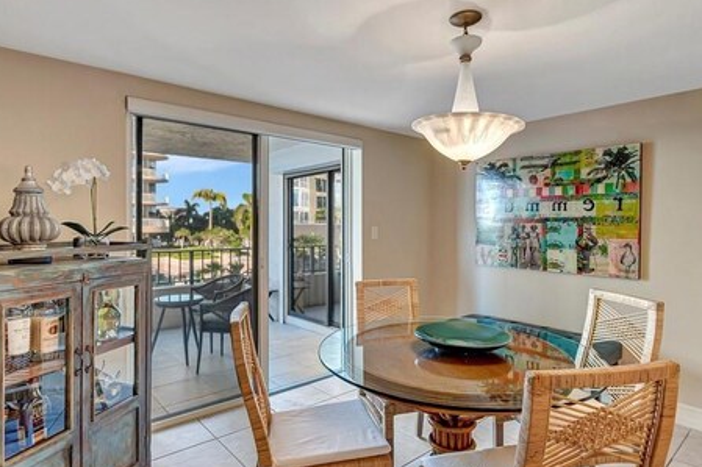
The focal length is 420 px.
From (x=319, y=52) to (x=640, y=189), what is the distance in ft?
8.15

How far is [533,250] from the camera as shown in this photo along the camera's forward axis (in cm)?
358

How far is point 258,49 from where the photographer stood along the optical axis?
6.72ft

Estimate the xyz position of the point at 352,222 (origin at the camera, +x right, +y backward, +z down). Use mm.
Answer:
(7, -3838, -106)

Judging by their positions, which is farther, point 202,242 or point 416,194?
point 416,194

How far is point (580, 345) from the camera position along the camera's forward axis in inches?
83.5

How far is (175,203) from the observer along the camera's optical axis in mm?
2729

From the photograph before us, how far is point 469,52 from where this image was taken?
189 cm

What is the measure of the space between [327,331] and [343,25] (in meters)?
3.58

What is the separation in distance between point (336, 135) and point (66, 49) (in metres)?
1.99

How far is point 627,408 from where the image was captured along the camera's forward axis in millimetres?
1048

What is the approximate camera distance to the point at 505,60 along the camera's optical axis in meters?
2.24

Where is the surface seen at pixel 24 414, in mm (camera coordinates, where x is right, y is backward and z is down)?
(-1229, -1544, 679)

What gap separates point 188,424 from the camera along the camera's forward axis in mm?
2739

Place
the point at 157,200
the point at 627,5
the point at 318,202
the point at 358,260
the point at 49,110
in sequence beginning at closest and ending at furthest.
1. the point at 627,5
2. the point at 49,110
3. the point at 157,200
4. the point at 358,260
5. the point at 318,202

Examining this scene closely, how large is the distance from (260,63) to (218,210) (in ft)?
3.75

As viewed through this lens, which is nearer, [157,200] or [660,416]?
[660,416]

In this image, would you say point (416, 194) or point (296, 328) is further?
point (296, 328)

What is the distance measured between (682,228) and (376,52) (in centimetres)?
239

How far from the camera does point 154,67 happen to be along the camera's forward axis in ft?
7.48

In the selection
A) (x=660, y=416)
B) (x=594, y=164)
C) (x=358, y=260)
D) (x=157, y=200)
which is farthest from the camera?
(x=358, y=260)

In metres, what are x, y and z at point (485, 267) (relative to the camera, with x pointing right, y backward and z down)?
(1.25, -3.94, 0.32)

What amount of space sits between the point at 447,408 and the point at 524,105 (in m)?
2.49
